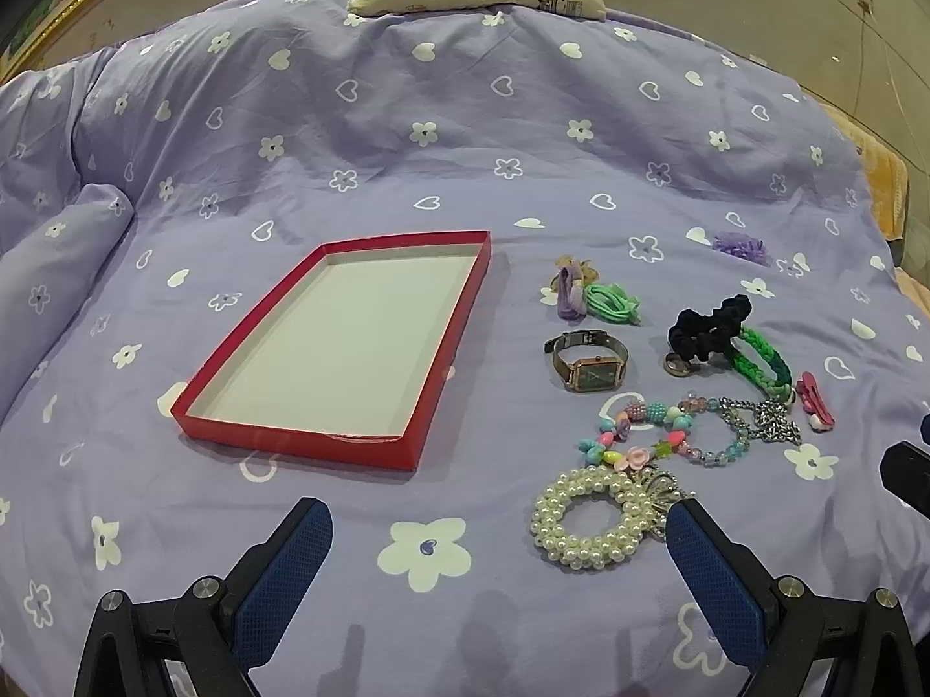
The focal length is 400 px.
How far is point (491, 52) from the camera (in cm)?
47.5
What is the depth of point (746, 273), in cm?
40.3
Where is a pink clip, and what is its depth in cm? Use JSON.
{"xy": [821, 419], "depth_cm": 23.2}
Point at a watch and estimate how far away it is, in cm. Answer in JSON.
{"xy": [591, 373], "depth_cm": 26.9}
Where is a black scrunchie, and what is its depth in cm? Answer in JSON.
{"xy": [696, 334], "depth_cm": 28.8}
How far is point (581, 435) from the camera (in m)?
0.240
